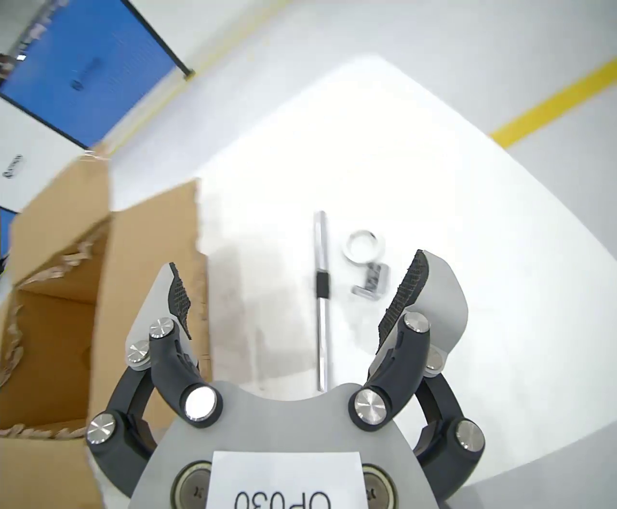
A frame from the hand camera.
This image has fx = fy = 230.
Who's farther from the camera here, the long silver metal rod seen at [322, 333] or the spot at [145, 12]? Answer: the spot at [145, 12]
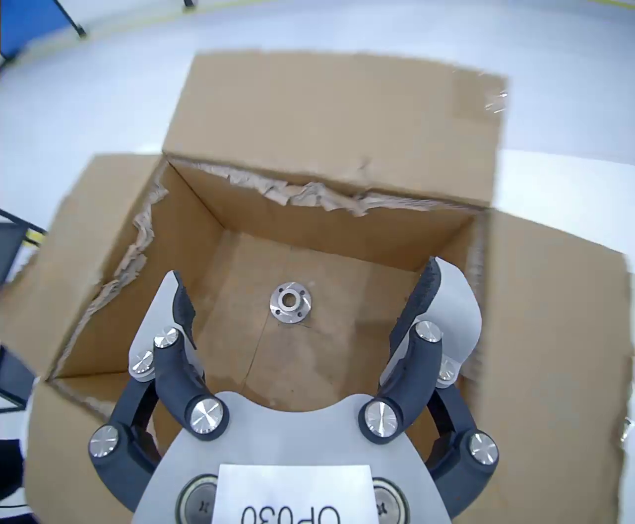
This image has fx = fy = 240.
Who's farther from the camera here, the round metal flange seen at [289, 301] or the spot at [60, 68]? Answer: the spot at [60, 68]
